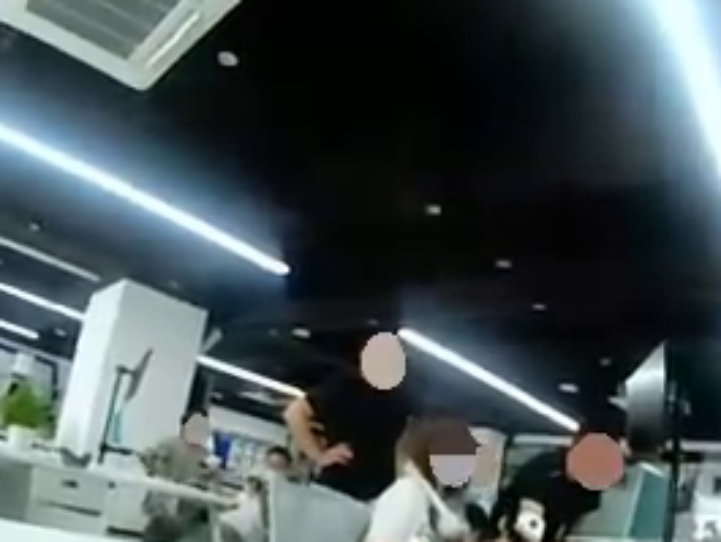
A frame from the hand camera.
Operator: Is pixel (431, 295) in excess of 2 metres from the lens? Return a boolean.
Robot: True
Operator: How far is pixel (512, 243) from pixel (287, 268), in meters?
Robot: 1.80 metres.
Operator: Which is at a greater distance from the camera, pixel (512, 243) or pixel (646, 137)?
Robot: Pixel (512, 243).
